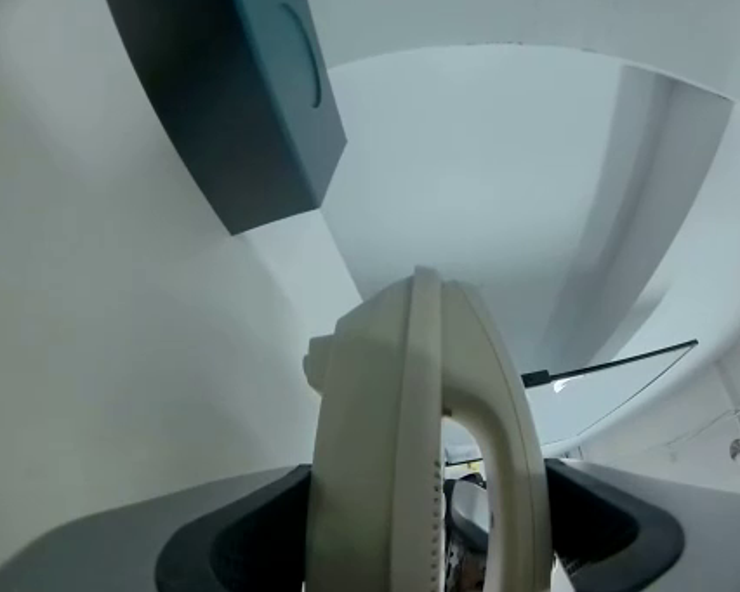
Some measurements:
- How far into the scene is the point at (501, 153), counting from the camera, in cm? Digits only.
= 45.2
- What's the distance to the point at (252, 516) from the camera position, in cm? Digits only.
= 5.1
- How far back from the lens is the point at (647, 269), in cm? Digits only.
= 44.5
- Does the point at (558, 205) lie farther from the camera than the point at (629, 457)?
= no
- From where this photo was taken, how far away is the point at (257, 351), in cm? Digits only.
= 21.3
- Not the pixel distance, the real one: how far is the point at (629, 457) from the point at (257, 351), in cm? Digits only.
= 399.8
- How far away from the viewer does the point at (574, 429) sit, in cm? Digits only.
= 101.5
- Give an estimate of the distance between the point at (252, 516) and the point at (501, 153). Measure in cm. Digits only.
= 59.3
